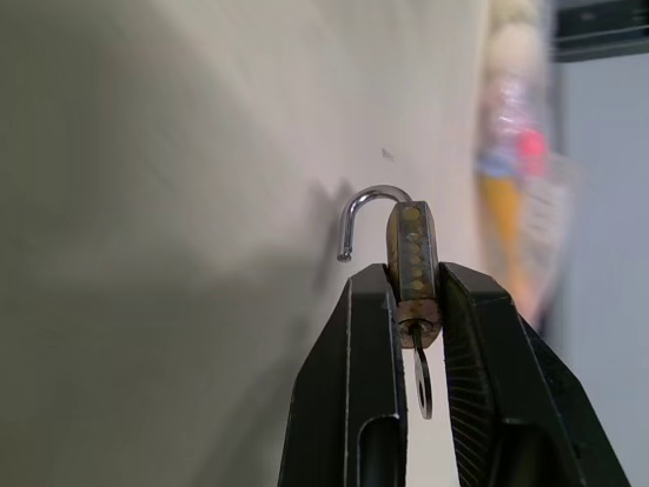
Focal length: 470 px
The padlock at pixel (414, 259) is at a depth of 4 in.
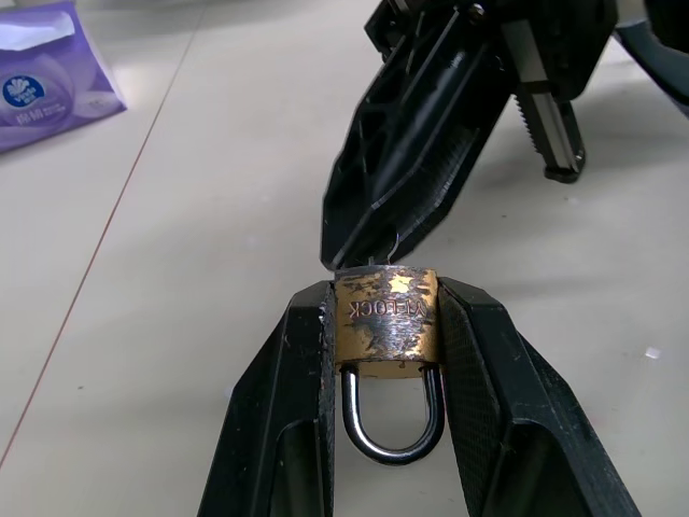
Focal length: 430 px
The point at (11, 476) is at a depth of 7 in.
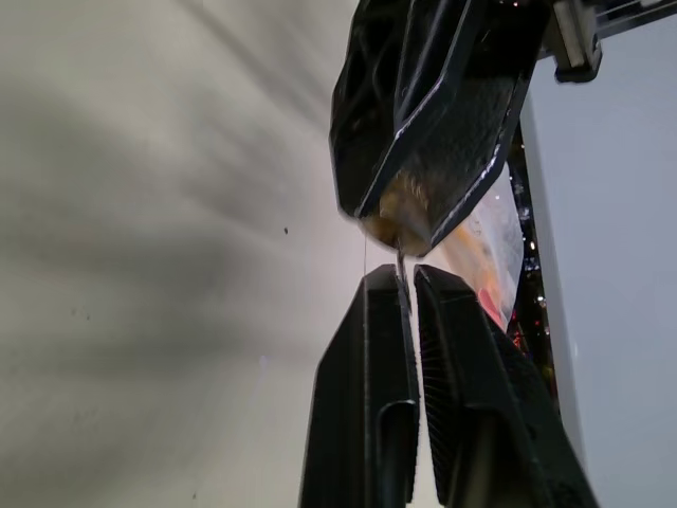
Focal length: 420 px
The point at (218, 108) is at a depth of 8 in.
